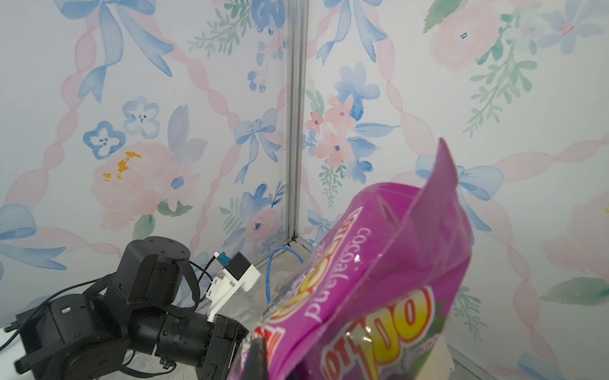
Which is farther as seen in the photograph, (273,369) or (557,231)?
(557,231)

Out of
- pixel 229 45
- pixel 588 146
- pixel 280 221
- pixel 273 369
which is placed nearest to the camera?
pixel 273 369

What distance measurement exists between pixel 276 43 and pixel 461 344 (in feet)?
2.601

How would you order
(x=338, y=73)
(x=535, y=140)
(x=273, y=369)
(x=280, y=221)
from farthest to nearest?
1. (x=280, y=221)
2. (x=338, y=73)
3. (x=535, y=140)
4. (x=273, y=369)

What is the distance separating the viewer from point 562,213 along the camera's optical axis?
0.478 meters

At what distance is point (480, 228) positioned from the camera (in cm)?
56.6

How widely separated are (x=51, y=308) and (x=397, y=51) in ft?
2.126

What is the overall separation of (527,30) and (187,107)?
56.6cm

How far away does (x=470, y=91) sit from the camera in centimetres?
50.6

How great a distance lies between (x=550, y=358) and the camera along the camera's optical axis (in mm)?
554

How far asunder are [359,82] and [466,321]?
1.815 feet

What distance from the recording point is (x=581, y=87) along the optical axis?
1.392 feet

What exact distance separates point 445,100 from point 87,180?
658 mm

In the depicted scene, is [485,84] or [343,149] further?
[343,149]

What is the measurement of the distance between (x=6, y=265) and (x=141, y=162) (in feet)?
0.872

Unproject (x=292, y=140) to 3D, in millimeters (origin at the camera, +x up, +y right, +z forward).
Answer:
(135, -44, 804)

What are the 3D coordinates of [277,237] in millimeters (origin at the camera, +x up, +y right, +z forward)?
(-158, -104, 948)

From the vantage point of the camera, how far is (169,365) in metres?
0.298

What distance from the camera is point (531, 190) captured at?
49.5 centimetres

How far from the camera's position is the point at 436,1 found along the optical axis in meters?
0.497

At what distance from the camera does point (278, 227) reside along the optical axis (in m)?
0.938

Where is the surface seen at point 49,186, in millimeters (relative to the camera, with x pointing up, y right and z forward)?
(5, -421, 395)

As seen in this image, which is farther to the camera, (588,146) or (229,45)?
(229,45)
